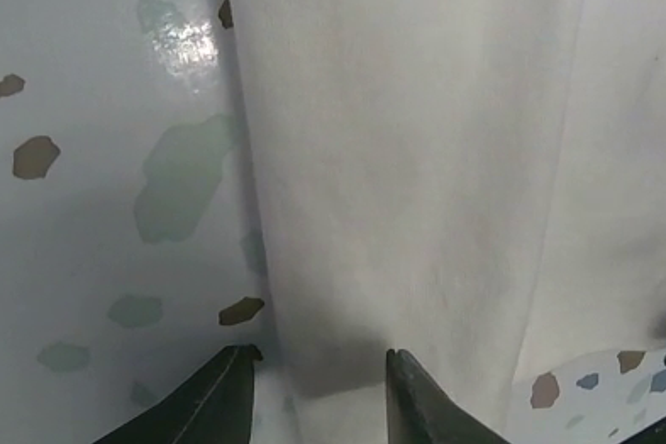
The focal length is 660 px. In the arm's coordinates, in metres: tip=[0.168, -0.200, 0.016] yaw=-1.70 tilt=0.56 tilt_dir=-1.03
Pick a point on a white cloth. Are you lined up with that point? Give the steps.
White cloth: pixel (555, 73)
Spot straight below the gripper: (314, 355)
Error right in the image ≈ 0.053 m
Error up in the image ≈ 0.059 m
Image right, in the arm's axes = (cos(yaw), sin(yaw)) = (cos(-1.70), sin(-1.70)) = (-0.129, -0.992)
Image up, in the arm's axes = (-sin(yaw), cos(yaw)) = (0.992, -0.129)
Move = error right × image right + error up × image up = 0.053 × (-0.129, -0.992) + 0.059 × (0.992, -0.129) = (0.052, -0.060) m
New position = tip + move = (0.168, -0.200) + (0.052, -0.060) = (0.220, -0.260) m
Distance to move = √(0.052² + (-0.060)²) = 0.079 m
Lined up (within 0.02 m)? 0.079 ≥ 0.02, so no
